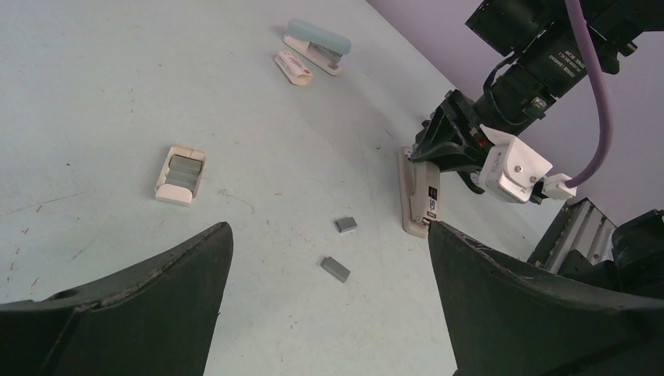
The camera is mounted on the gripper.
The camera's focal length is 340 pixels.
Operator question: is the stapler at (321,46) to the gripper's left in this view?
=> yes
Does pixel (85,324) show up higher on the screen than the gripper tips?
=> No.
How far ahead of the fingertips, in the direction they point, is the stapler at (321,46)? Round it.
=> The axial distance from the jaws to the stapler at (321,46) is 0.42 m.
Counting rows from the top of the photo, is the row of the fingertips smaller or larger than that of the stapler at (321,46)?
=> The row number is larger for the fingertips.
